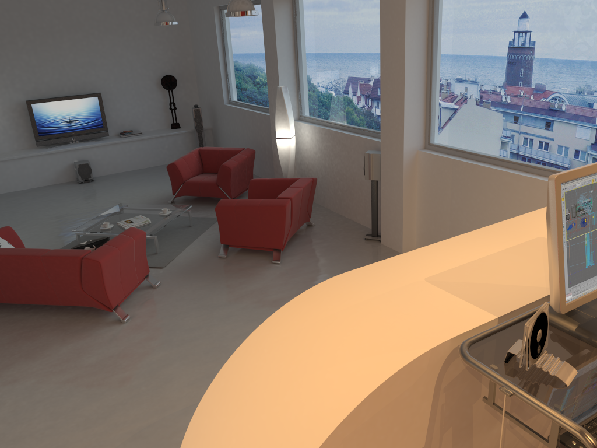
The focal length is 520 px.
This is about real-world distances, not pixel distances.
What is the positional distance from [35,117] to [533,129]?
350 inches

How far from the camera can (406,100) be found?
17.8 feet

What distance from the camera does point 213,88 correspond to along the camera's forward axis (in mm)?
10606

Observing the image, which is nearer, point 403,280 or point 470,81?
point 403,280

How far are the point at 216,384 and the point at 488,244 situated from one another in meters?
1.12

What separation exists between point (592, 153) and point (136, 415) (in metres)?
4.05

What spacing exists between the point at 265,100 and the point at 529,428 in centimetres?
824

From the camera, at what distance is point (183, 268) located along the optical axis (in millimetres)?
6053

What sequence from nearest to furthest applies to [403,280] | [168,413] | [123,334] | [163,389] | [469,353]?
[469,353] < [403,280] < [168,413] < [163,389] < [123,334]

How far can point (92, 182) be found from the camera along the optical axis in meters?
9.96

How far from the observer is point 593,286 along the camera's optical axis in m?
1.36

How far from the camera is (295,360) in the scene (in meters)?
1.50

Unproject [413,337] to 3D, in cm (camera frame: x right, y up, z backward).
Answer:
(32, -31, -142)

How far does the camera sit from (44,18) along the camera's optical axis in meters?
9.65

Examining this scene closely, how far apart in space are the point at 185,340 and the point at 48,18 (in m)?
7.93

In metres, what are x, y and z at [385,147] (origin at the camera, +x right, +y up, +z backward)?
(0.99, 0.87, -5.88)

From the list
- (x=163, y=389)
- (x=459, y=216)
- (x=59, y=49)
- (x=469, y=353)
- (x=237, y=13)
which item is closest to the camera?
(x=469, y=353)

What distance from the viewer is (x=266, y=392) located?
1.47 meters

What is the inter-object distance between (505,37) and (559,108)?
2.71 feet

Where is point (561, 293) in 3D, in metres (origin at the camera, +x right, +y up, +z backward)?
(0.66, -0.17, -1.30)

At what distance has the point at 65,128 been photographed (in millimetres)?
10136

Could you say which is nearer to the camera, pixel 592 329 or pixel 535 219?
pixel 592 329

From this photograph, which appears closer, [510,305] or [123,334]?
[510,305]
